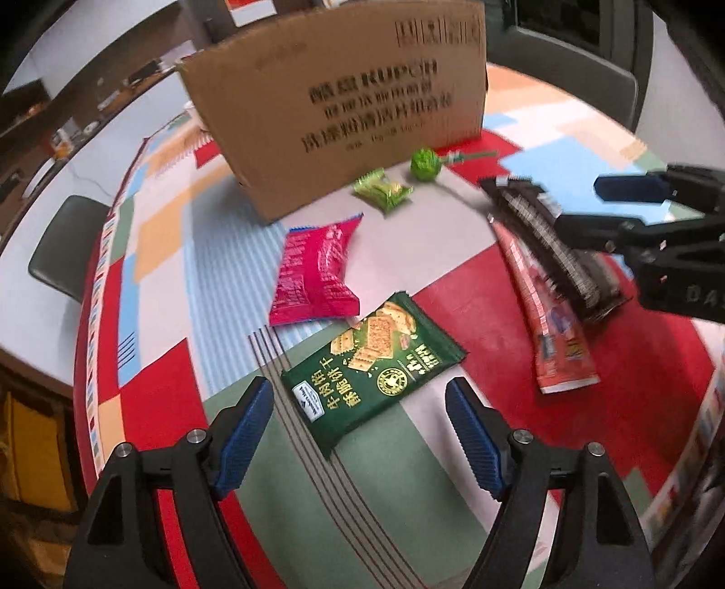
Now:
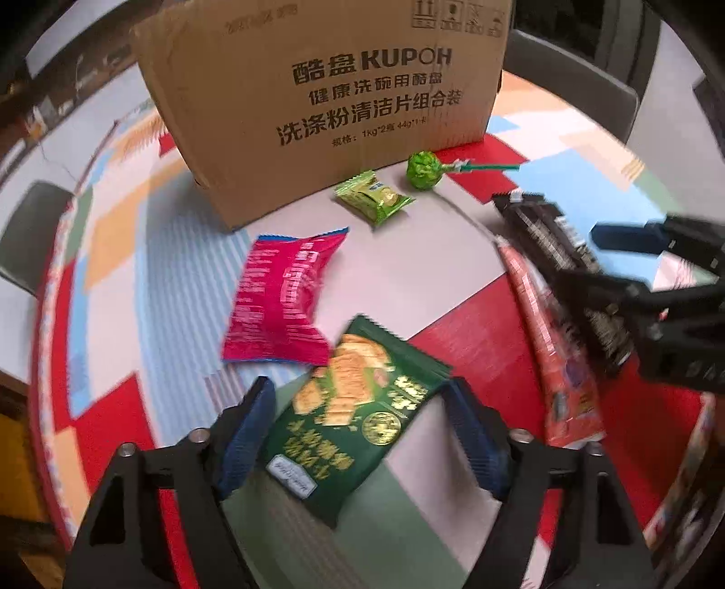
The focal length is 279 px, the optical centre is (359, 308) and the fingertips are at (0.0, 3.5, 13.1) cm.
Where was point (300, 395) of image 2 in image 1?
[337, 339]
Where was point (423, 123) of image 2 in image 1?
[422, 125]
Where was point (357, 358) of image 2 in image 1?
[390, 321]
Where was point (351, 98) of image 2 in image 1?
[358, 110]
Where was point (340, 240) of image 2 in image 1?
[358, 222]
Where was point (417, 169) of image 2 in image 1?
[418, 164]
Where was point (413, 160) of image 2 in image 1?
[415, 157]
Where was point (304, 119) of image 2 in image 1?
[322, 130]
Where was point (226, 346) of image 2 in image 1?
[272, 313]
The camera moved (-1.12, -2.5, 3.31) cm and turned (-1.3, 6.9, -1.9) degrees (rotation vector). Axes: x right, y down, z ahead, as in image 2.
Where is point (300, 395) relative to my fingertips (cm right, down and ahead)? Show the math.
In image 1: (337, 339)
Lens distortion: small
With the camera's turn undone = (337, 339) rotated by (1.3, -6.9, 1.9) degrees = (302, 332)
Shift in y = 332 - 395 = -63 px
Pixels from centre = 332 - 308 = 24 px
Depth = (focal length * move down - pixels from centre * move ahead) / shift = (279 * (-2.5) - 24 * 3.31) / (-63) = (-697.5 - 79.44) / (-63) = -776.94 / (-63) = 12.3 cm
Right of the camera ~ -2.7 cm
Down from the camera ~ 4.1 cm
Offset = (right, down, depth) - fingertips = (-2.7, 4.1, 12.3) - (0.0, 3.5, 13.1) = (-2.7, 0.6, -0.8) cm
Between the fingers? maybe
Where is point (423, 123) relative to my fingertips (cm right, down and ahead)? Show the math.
In image 1: (422, 125)
Lens distortion: too large to triangulate
Depth ~ 16.2 cm
Right of the camera ~ 4.5 cm
Down from the camera ~ -13.1 cm
Offset = (right, down, depth) - fingertips = (4.5, -13.1, 16.2) - (0.0, 3.5, 13.1) = (4.5, -16.6, 3.1) cm
Between the fingers? no
